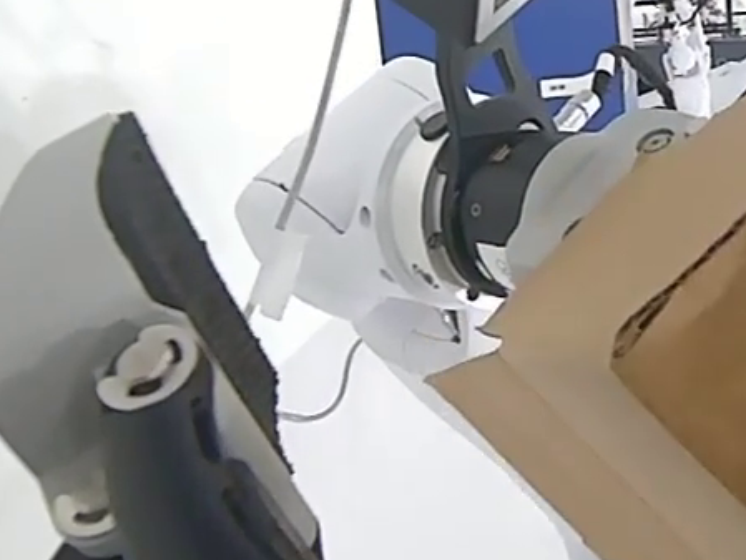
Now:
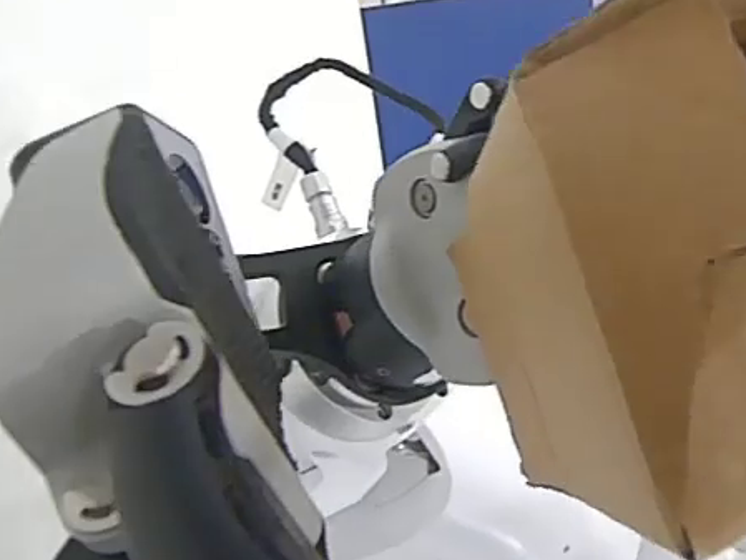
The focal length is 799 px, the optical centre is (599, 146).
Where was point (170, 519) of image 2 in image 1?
on the gripper
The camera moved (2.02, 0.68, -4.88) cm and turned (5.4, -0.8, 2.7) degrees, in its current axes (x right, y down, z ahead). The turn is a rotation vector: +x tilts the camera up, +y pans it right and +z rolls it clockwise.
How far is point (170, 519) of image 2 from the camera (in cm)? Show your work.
Match in image 1: it moves with the camera, so can't triangulate
Depth by eye ≈ 7.1 cm
